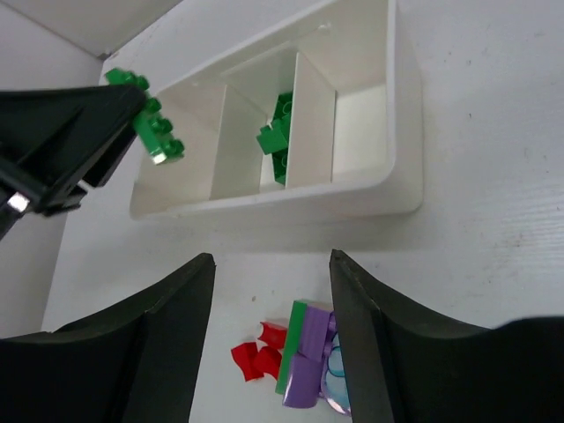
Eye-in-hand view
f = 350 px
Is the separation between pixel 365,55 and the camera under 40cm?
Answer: yes
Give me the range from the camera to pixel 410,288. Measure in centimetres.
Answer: 24.9cm from the camera.
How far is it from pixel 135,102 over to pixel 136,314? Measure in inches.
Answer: Close to 6.5in.
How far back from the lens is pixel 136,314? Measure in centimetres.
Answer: 8.3cm from the camera.
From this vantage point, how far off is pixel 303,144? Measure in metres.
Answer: Pixel 303,144 sits about 0.273m away.
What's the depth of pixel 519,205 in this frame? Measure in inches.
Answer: I'd estimate 8.6in.
